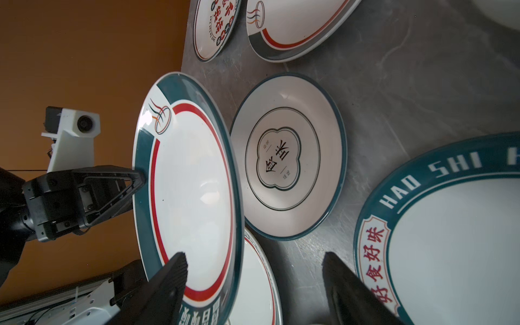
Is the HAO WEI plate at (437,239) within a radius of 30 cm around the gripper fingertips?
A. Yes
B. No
A
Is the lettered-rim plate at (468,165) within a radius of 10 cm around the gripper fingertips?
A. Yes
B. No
B
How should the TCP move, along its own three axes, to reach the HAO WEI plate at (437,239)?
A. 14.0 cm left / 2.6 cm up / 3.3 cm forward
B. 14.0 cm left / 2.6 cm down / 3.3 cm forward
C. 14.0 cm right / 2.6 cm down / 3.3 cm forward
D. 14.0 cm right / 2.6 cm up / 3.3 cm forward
C
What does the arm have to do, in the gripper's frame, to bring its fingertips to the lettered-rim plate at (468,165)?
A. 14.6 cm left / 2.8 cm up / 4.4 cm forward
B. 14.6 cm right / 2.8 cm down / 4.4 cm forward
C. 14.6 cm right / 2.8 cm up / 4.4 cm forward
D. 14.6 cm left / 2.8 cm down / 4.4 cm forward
C
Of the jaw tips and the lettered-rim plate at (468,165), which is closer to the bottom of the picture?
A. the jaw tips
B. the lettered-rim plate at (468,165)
A
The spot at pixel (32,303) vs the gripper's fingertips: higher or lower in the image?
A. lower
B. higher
A
